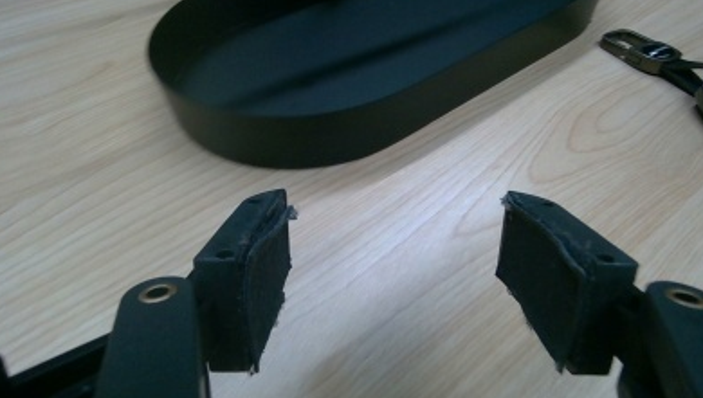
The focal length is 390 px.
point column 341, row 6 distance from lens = 273 mm
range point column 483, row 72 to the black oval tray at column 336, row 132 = 88 mm
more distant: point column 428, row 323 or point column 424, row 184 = Point column 424, row 184
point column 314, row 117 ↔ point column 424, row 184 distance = 55 mm
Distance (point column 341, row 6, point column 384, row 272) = 208 mm
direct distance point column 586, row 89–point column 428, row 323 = 162 mm
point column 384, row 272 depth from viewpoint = 143 mm
